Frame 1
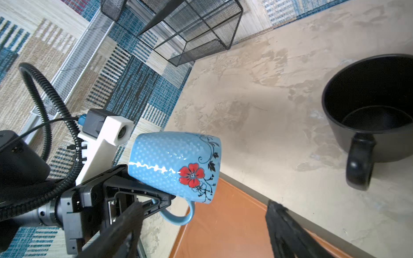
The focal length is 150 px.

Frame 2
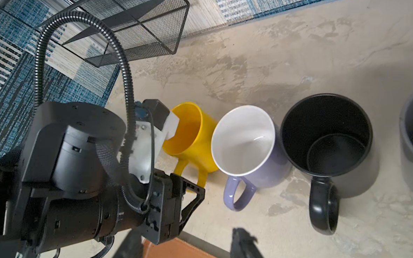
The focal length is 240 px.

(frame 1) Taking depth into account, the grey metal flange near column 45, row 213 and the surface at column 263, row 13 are 59.8 centimetres apart.
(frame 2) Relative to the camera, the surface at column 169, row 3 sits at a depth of 51.1 centimetres.
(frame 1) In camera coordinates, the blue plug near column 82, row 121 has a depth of 18.8 centimetres.
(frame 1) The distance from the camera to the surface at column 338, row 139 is 20.3 centimetres.
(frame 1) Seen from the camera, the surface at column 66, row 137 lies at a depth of 53.8 centimetres.
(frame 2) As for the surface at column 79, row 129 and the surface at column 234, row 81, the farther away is the surface at column 234, row 81.
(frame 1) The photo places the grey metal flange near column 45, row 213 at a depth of 17.9 centimetres.
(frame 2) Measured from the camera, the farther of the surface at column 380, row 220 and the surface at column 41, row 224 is the surface at column 380, row 220.
